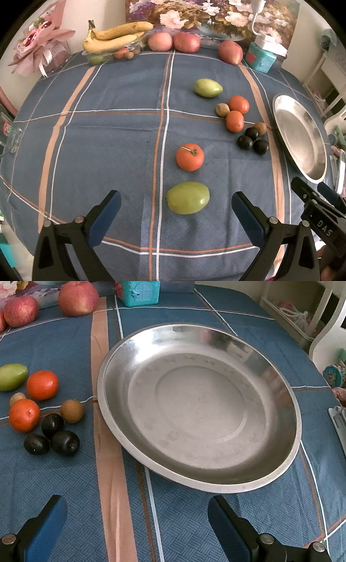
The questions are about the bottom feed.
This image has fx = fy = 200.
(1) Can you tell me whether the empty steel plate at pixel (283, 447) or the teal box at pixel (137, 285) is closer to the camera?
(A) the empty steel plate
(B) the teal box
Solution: (A) the empty steel plate
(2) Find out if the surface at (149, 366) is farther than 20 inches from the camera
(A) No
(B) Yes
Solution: (A) No
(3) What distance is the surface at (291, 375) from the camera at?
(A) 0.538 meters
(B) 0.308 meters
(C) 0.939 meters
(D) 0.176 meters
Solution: (B) 0.308 meters
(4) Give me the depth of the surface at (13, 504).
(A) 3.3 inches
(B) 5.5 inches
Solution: (B) 5.5 inches
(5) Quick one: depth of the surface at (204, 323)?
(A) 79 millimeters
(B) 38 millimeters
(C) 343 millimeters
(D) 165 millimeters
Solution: (C) 343 millimeters
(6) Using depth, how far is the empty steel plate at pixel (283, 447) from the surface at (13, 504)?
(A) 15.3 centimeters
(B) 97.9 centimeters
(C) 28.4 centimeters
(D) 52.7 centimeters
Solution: (C) 28.4 centimeters
